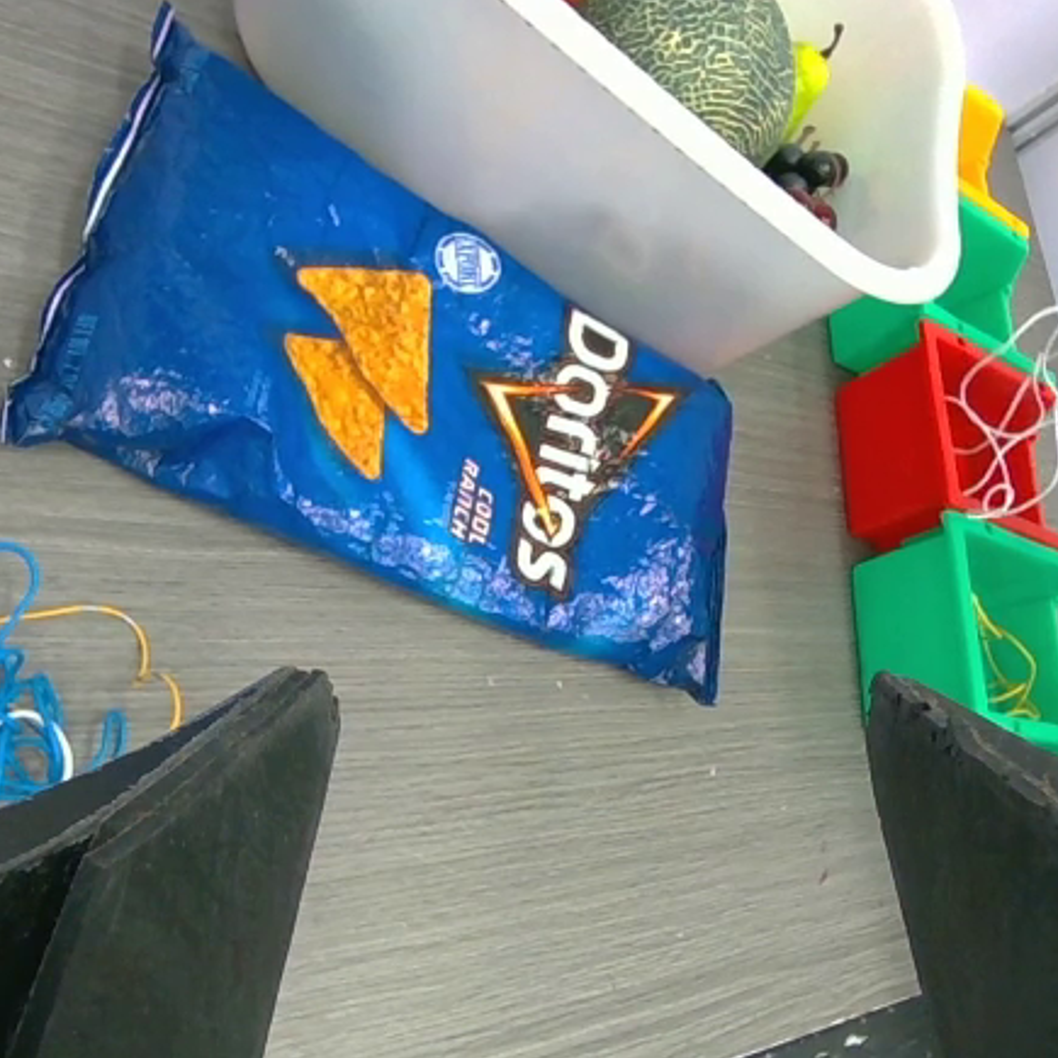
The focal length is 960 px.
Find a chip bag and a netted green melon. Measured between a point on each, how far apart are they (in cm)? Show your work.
Chip bag: pixel (280, 339), depth ≈ 34.4 cm
Netted green melon: pixel (718, 47), depth ≈ 42.8 cm
Difference across the image ≈ 22.7 cm
Depth difference = 42.8 - 34.4 = 8.4 cm
Straight-line distance = √(difference across the image² + depth difference²) = √(22.7² + 8.4²) = 24.2 cm
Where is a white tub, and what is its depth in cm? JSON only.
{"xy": [490, 100], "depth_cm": 35.5}
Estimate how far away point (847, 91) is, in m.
0.542
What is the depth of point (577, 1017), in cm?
38.4
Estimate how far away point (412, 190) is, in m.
0.416
